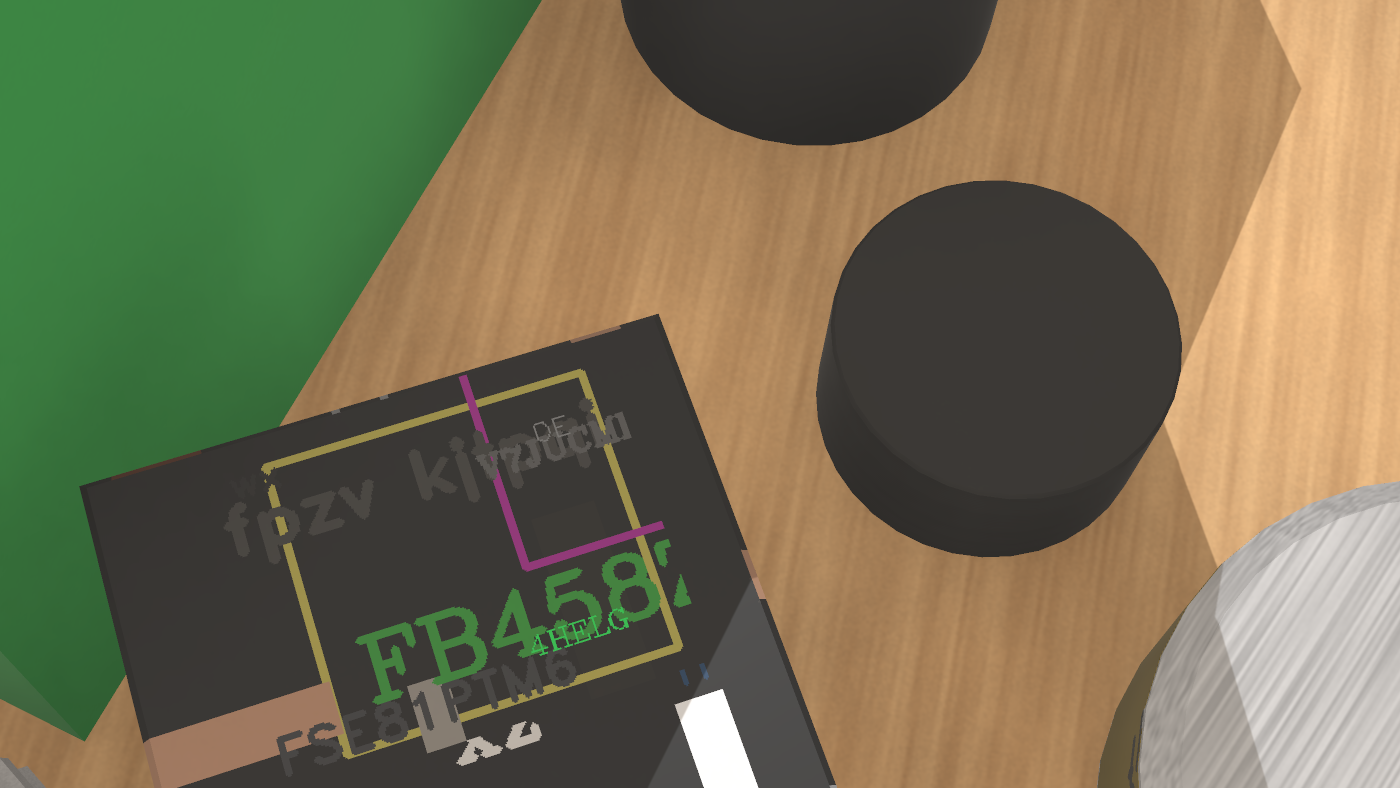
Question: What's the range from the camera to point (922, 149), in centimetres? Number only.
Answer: 32.4

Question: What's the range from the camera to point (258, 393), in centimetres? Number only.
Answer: 28.7

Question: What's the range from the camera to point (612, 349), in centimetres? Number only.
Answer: 23.0

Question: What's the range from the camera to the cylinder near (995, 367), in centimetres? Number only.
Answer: 28.2

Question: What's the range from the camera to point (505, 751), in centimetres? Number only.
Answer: 21.1

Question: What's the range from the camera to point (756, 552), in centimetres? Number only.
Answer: 29.6

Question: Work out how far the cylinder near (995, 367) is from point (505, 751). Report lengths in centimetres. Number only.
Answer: 10.1

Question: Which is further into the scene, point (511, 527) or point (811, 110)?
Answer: point (811, 110)

